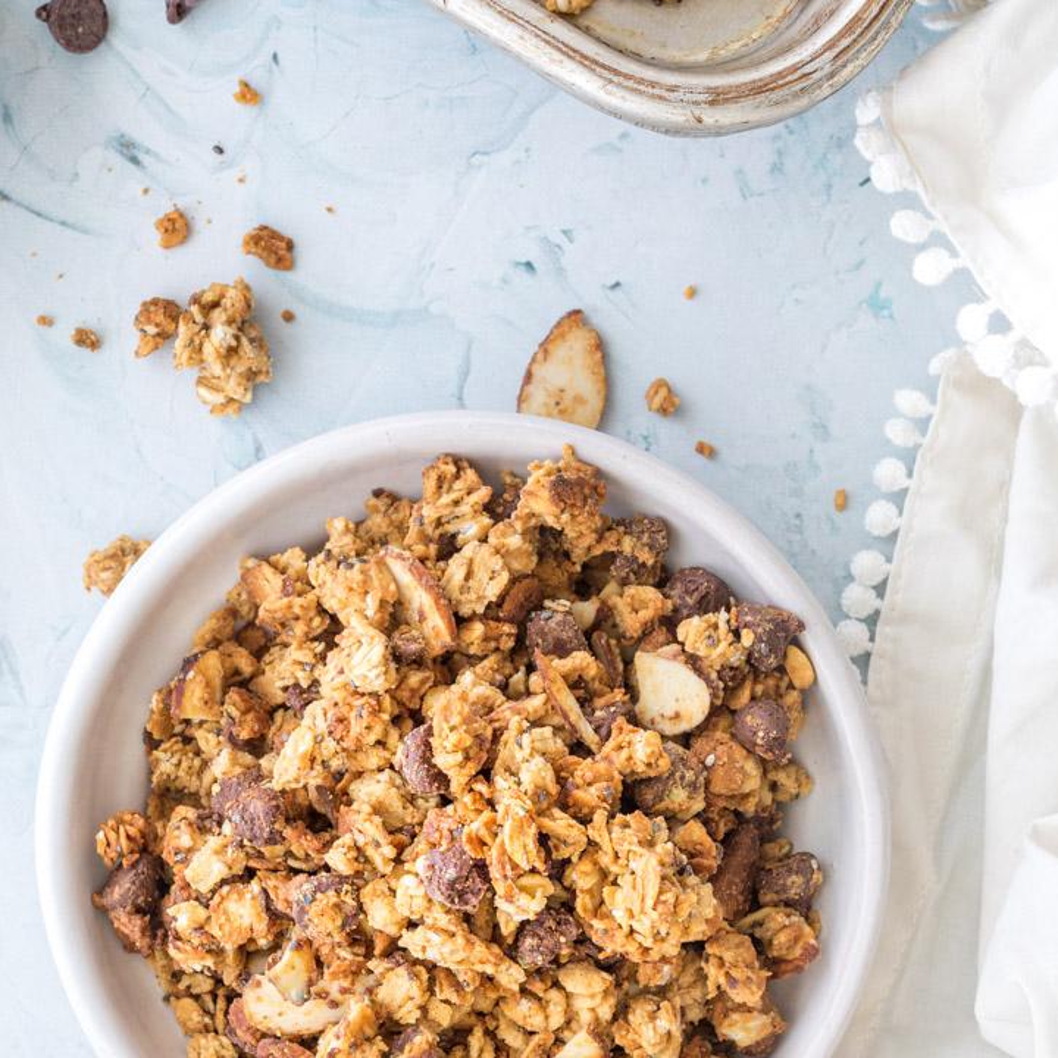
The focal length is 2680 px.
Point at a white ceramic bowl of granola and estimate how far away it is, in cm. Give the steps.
Position in the image: (116, 778)
Opposite edges: (69, 689), (854, 992)
Apparent size = √((854 - 69)² + (992 - 689)²) = 841 px
Physical size ≈ 13.7 cm
Distance from the camera = focal length · physical size / apparent size = 2680 · 13.7 / 841 = 43.7 cm
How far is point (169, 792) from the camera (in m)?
0.451
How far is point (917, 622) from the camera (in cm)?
46.4
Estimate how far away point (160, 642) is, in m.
0.449
